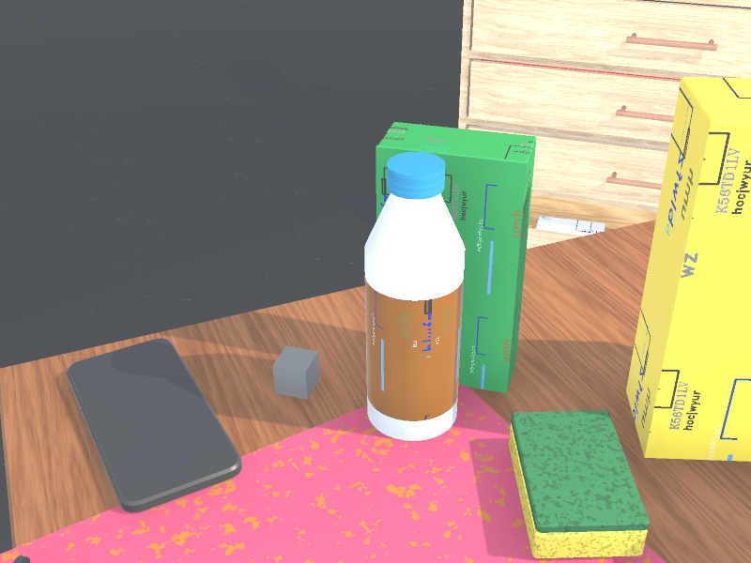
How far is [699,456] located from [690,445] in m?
0.011

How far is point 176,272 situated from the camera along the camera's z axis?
6.677 ft

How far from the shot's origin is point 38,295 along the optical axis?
196.0 cm

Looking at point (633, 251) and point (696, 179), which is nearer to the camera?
point (696, 179)

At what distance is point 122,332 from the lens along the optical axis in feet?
6.027

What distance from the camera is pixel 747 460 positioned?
0.511 metres

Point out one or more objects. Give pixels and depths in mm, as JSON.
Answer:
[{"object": "sponge", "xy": [575, 485], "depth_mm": 461}, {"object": "bottle", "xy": [413, 303], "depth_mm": 477}]

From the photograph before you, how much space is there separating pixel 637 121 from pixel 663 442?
1.211 meters

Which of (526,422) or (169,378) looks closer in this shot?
(526,422)

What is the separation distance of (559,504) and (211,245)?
1767mm

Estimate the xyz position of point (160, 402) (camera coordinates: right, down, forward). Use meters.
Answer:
(-0.130, 0.073, 0.547)

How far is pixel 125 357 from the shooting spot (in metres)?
0.585

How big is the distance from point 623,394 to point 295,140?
7.204 ft

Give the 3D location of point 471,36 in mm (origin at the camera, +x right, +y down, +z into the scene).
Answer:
(177, -452, 1665)

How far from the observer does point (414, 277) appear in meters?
0.468

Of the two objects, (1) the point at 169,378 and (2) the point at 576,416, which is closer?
(2) the point at 576,416

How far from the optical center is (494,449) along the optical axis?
0.520 m

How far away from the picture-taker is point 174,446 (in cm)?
51.3
